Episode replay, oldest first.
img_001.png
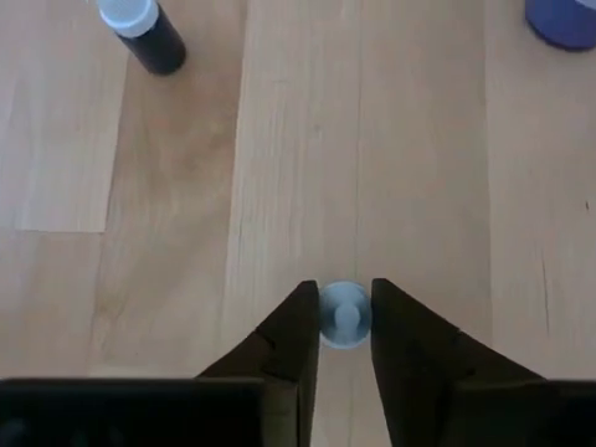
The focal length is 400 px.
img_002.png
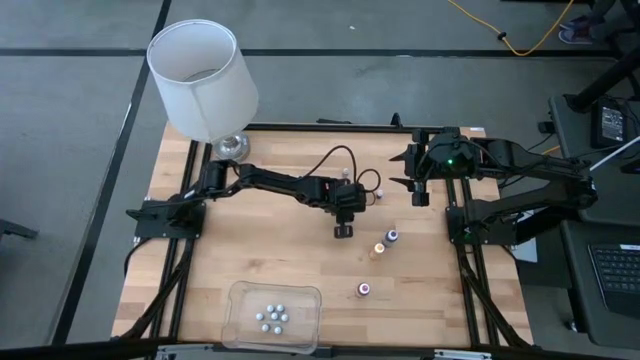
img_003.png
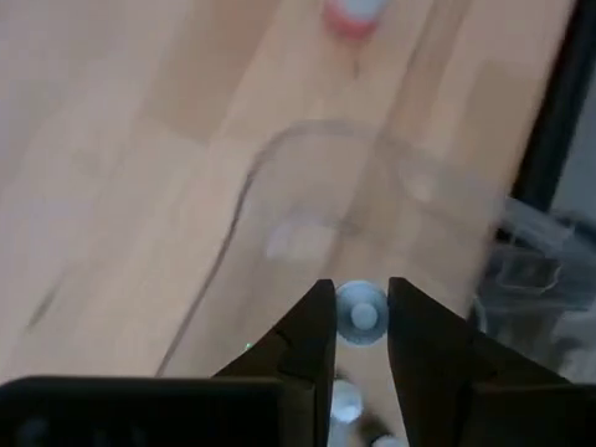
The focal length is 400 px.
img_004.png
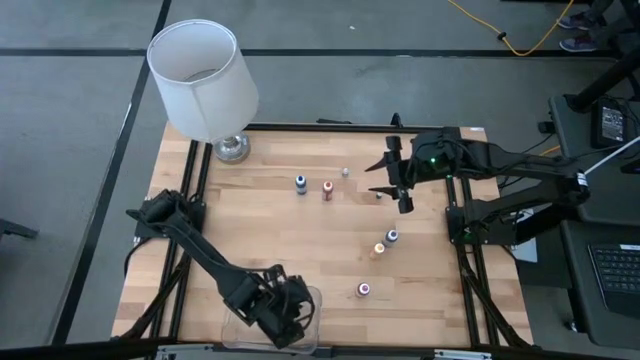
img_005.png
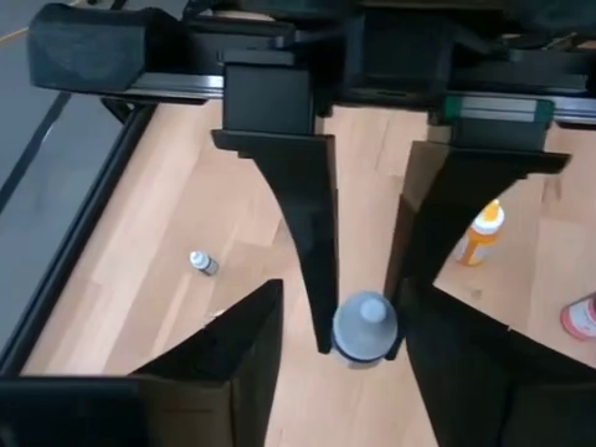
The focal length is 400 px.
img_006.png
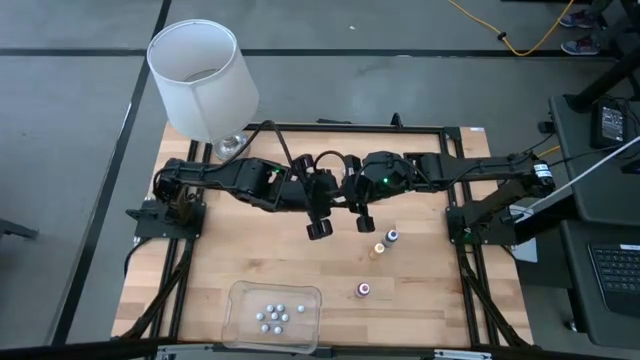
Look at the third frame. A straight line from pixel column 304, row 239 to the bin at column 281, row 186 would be 3.5 centimeters long.
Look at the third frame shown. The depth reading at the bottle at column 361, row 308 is 9.5 centimeters.
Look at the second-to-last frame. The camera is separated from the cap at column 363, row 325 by 10.6 centimeters.
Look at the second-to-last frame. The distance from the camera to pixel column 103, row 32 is 9.5 centimeters.
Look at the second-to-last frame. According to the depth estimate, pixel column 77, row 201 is 170.7 centimeters from the camera.
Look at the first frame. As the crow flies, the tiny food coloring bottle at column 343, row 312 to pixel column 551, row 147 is 10.4 centimeters.
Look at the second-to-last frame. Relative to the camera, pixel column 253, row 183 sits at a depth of 51.2 centimeters.
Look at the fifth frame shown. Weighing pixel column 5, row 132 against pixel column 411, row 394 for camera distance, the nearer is pixel column 411, row 394.
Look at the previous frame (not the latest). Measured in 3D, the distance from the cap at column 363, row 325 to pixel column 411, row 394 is 32.1 centimeters.
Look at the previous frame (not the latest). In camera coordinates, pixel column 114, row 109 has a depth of 59.1 centimeters.
